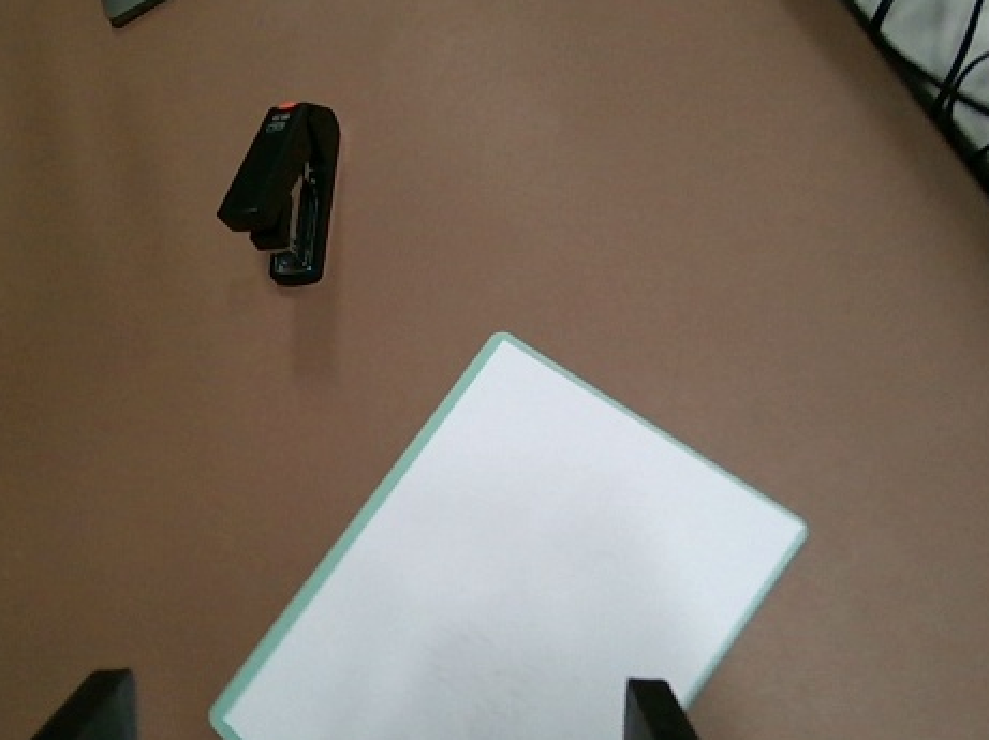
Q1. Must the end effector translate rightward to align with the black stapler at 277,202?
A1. no

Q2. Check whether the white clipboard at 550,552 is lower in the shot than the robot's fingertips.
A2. no

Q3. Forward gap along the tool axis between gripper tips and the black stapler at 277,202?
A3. 15.5 inches

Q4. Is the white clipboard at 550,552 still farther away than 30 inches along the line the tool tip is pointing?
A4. no

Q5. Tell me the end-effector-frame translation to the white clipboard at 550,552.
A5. right 3.0 inches; down 2.8 inches; forward 12.5 inches

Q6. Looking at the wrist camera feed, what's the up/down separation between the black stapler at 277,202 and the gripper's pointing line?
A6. up 5.5 inches

